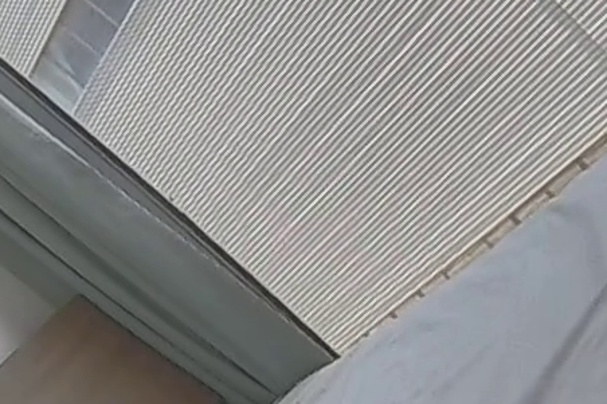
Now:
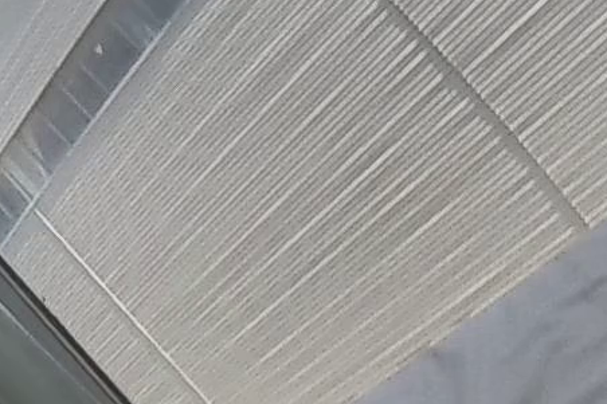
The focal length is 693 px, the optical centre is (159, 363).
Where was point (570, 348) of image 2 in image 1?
out of view
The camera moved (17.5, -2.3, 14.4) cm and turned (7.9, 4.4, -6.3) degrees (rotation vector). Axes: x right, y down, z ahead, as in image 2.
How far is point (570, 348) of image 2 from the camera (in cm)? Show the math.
Same point in image 1: out of view, so can't triangulate
Depth ≈ 51.9 cm
